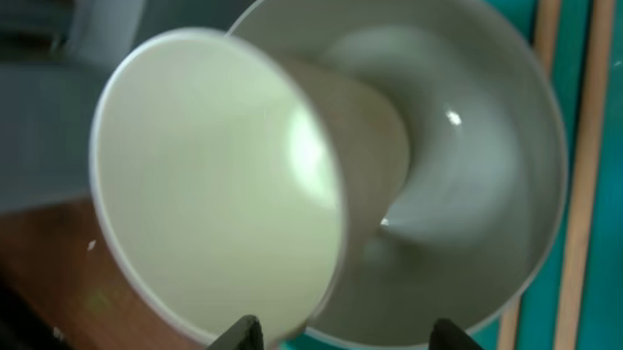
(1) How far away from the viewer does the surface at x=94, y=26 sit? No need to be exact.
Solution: 14 centimeters from the camera.
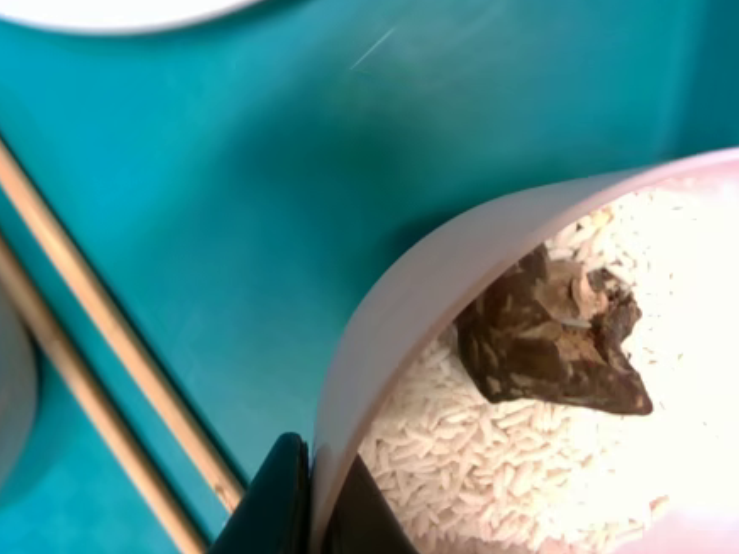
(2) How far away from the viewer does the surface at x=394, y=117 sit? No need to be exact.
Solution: 15 centimeters from the camera.
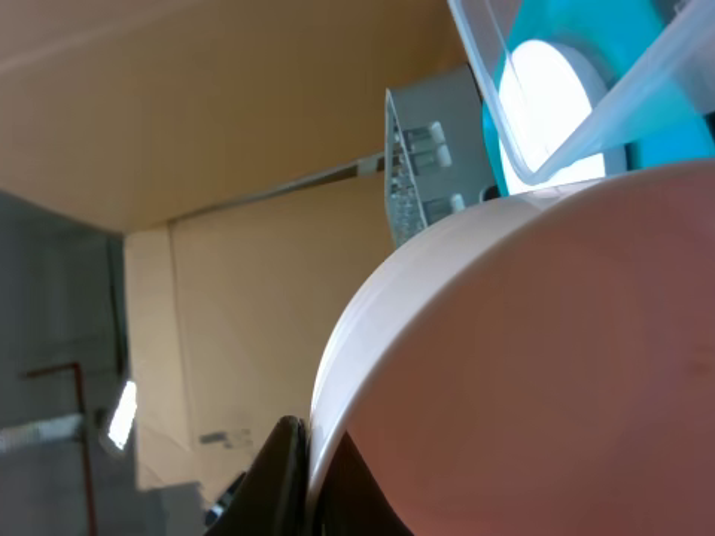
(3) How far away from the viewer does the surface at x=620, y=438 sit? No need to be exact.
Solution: 14 centimeters from the camera.
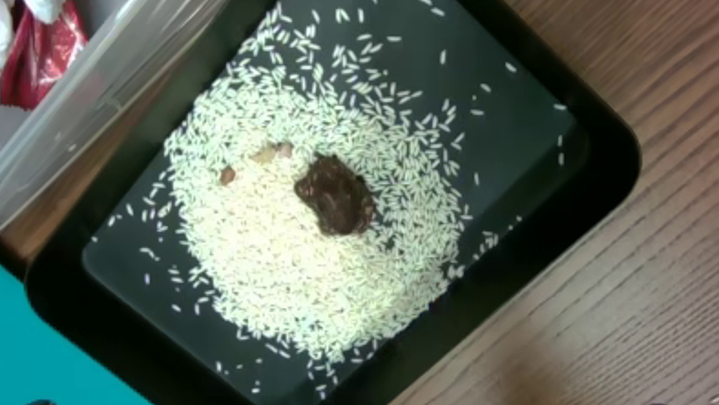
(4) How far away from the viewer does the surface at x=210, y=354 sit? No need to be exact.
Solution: 35 centimeters from the camera.
